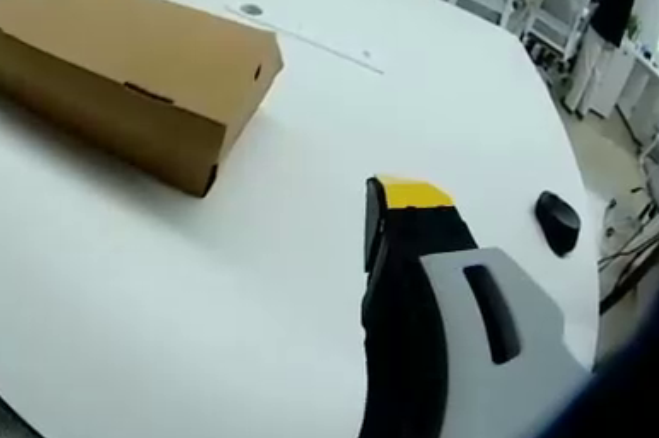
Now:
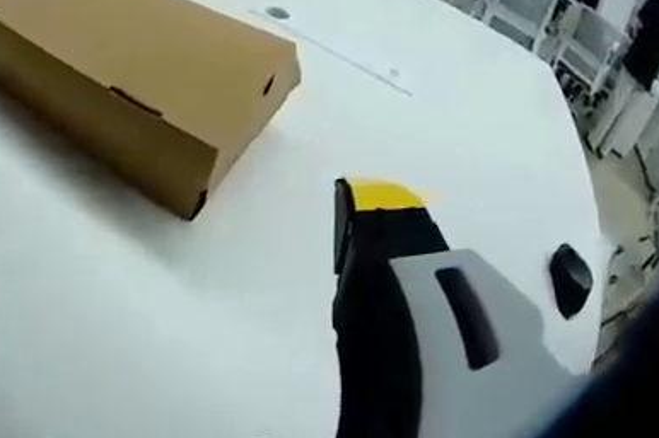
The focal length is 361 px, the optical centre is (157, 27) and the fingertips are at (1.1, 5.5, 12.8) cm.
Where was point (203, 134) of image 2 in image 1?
[212, 114]
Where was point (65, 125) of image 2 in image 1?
[78, 126]
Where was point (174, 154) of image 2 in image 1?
[185, 138]
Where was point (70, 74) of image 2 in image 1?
[84, 76]
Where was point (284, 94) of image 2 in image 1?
[271, 78]
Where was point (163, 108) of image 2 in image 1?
[173, 96]
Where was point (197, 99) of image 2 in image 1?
[200, 86]
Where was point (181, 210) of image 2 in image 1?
[193, 188]
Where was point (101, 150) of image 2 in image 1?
[113, 145]
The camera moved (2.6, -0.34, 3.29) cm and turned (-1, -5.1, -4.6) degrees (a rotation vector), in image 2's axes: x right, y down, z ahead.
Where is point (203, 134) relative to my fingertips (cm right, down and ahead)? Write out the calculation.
In image 1: (212, 114)
Lens distortion: small
Without the rotation = (212, 114) rotated by (1, 5.1, 4.6) degrees = (238, 114)
Disparity in x = 238 - 203 = 35 px
Pixels from centre = 238 - 157 = 81 px
Depth = (focal length * move right - pixels from centre * move ahead) / disparity = (361 * 2.6 - 81 * 3.29) / 35 = (938.6 - 266.49) / 35 = 672.11 / 35 = 19.2 cm
Right of the camera ~ 2.5 cm
Down from the camera ~ 5.9 cm
From the fingertips = (right, down, depth) - fingertips = (2.5, 5.9, 19.2) - (1.1, 5.5, 12.8) = (1.4, 0.4, 6.4) cm
Between the fingers? no
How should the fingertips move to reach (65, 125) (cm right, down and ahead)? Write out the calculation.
In image 1: (78, 126)
Lens distortion: small
Without the rotation = (78, 126) rotated by (1, 5.1, 4.6) degrees = (104, 112)
Disparity in x = 104 - 65 = 39 px
Pixels from centre = 104 - 157 = -53 px
Depth = (focal length * move right - pixels from centre * move ahead) / disparity = (361 * 2.6 - (-53) * 3.29) / 39 = (938.6 - (-174.37)) / 39 = 1112.97 / 39 = 28.5 cm
Right of the camera ~ -7.6 cm
Down from the camera ~ 8.2 cm
From the fingertips = (right, down, depth) - fingertips = (-7.6, 8.2, 28.5) - (1.1, 5.5, 12.8) = (-8.7, 2.7, 15.7) cm
Between the fingers? no
